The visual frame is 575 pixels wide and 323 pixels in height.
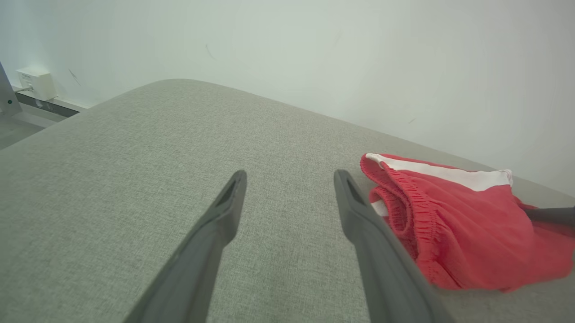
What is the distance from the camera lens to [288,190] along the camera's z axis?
232 millimetres

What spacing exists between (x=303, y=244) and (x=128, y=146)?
0.222 metres

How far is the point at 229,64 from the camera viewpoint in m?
0.596

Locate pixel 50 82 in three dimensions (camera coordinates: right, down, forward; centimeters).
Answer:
(-84.8, -31.5, 71.5)

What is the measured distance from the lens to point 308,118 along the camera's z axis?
0.401m

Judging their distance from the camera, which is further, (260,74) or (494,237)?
(260,74)

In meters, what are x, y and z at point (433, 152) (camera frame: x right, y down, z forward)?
(0.276, -0.035, 0.412)

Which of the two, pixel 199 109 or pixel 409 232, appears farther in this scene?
pixel 199 109

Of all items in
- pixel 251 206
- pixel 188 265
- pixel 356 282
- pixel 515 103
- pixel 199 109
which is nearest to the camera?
pixel 188 265

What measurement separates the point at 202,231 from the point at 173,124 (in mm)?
267

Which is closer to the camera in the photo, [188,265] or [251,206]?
[188,265]

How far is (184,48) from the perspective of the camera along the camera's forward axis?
1.935 feet

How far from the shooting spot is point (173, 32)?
1.872 ft

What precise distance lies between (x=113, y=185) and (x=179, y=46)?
551mm

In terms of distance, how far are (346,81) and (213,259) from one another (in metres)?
0.595

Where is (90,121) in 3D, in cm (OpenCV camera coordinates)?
(-26.0, -6.5, 27.2)

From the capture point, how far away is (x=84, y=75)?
68.3 cm

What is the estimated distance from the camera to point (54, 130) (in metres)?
0.247

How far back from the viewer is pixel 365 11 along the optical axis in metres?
0.483

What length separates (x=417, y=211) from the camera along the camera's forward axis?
0.184 m

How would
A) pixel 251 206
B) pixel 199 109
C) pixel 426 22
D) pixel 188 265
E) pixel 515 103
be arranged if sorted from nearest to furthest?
pixel 188 265
pixel 251 206
pixel 199 109
pixel 426 22
pixel 515 103

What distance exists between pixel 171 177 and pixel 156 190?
0.79 inches

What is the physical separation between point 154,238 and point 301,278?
12.0 cm
